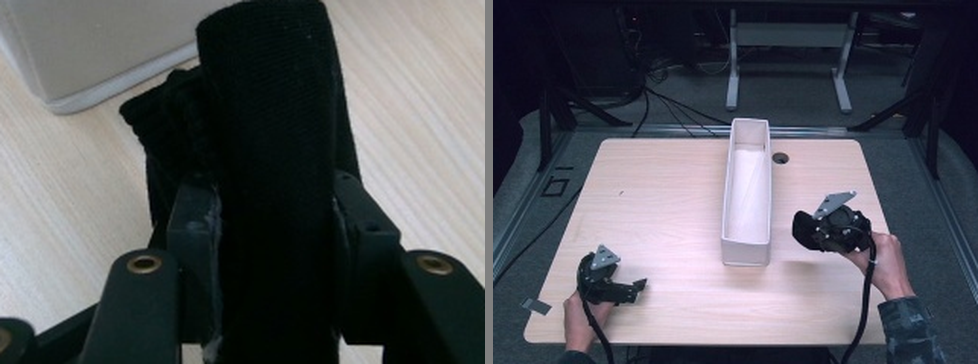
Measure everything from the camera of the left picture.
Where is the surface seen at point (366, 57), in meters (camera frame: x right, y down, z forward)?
(0.083, -0.083, 0.276)

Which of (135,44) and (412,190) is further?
(412,190)

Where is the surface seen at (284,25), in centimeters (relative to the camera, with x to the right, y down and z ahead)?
(0.9, -3.3, 8.5)

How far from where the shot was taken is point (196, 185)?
0.306 ft

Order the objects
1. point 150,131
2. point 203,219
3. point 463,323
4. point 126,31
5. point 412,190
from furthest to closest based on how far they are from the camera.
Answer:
point 412,190 > point 126,31 > point 150,131 > point 203,219 > point 463,323

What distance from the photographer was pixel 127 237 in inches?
8.14

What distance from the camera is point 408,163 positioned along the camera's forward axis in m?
0.265

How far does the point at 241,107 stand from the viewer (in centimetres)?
8.5

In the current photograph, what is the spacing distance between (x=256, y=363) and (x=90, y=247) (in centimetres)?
13.9

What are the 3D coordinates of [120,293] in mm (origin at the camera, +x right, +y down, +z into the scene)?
(-19, 17, 63)

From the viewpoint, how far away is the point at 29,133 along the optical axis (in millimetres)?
205

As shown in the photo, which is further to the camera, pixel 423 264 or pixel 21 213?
pixel 21 213

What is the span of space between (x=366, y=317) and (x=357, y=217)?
0.019 meters

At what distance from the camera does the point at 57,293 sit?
0.192 metres

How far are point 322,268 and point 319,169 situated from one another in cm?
2.1

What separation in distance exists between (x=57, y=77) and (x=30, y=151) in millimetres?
45

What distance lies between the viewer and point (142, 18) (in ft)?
0.580

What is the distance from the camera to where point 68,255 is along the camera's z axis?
19.7cm

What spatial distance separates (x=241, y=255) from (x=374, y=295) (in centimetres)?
2.7

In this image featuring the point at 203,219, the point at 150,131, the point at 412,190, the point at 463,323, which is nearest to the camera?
the point at 463,323

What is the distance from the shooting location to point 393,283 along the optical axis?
0.245ft

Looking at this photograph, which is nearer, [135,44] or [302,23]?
[302,23]

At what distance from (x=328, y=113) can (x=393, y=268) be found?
3.5 cm
